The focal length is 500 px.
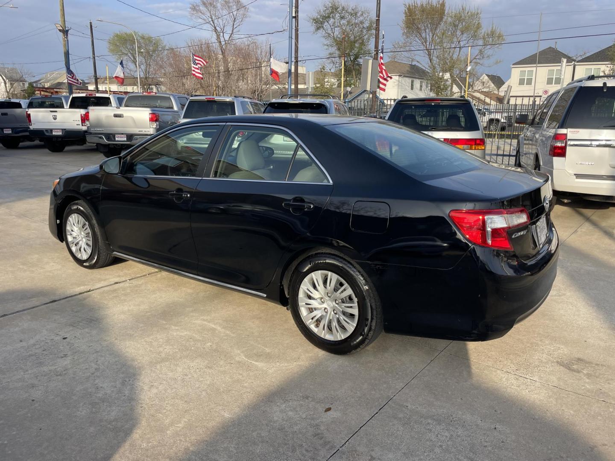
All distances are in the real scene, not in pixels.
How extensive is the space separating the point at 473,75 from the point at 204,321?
47.8m

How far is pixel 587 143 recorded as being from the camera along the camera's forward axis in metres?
6.52

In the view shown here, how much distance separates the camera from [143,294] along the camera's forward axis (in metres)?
4.57

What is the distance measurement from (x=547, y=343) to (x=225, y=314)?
2.48 m

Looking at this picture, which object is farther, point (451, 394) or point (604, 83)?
point (604, 83)

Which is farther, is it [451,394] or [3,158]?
[3,158]

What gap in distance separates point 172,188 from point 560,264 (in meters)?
4.07

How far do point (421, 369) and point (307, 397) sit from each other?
0.82m

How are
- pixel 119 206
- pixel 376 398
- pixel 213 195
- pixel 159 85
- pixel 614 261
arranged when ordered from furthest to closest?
1. pixel 159 85
2. pixel 614 261
3. pixel 119 206
4. pixel 213 195
5. pixel 376 398

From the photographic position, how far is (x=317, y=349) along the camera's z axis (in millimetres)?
3564

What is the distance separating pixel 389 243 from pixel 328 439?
3.85 ft

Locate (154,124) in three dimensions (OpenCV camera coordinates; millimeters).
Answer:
(-4084, -2827, 13352)

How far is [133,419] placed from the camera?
9.12 feet

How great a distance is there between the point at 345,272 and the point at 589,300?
8.29 feet

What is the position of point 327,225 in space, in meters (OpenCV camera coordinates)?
(0.13, -0.03, 3.25)

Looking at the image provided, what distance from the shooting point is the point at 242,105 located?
1209 cm

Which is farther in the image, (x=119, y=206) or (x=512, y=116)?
(x=512, y=116)

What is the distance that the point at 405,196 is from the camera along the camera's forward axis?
303 cm

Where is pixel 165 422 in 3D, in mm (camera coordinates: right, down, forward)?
(-784, 1059, 2748)

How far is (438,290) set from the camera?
2965mm

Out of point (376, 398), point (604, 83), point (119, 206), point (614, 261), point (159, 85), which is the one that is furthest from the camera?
point (159, 85)

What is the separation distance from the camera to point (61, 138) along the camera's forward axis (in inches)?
635

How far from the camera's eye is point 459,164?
374 cm
